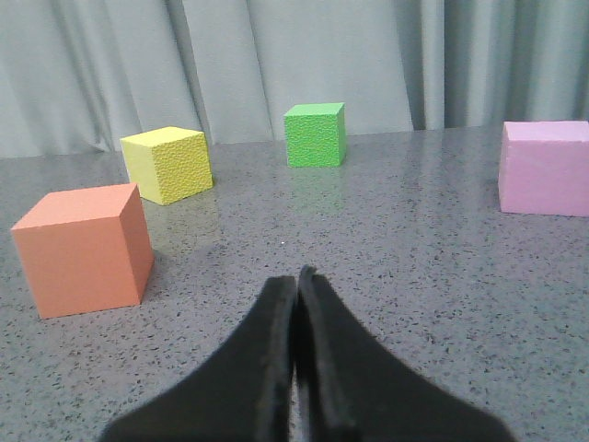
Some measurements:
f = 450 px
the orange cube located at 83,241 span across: 0.080m
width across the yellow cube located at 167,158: 0.083m
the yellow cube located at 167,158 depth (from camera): 0.432m
